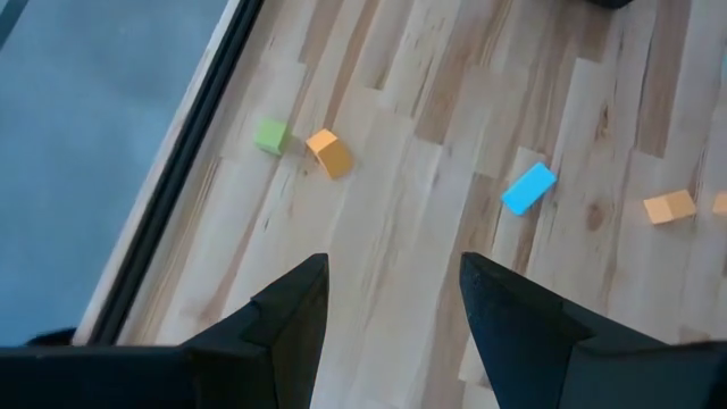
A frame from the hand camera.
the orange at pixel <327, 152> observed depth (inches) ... 16
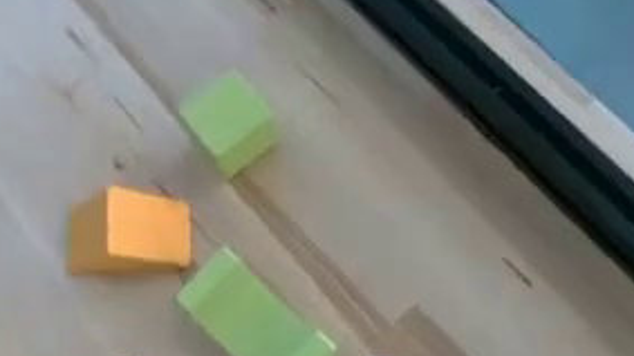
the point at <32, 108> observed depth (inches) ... 14
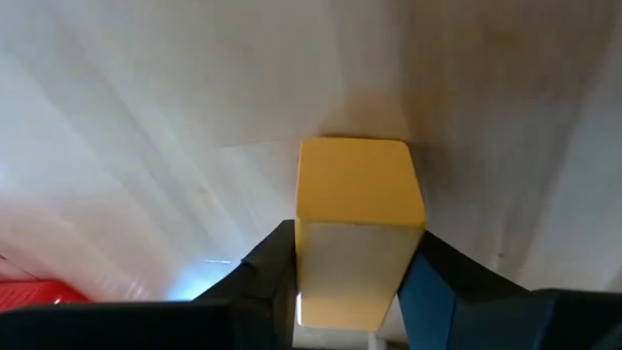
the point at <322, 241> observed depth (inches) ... 3
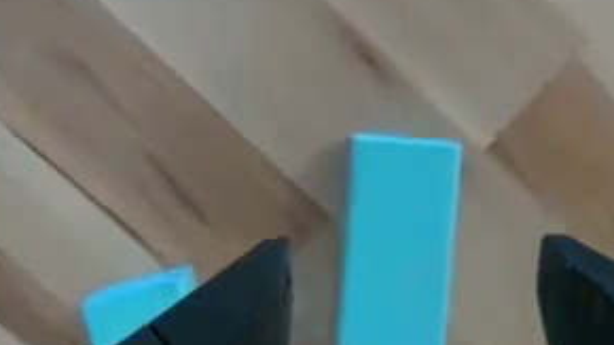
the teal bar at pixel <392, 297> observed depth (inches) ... 8
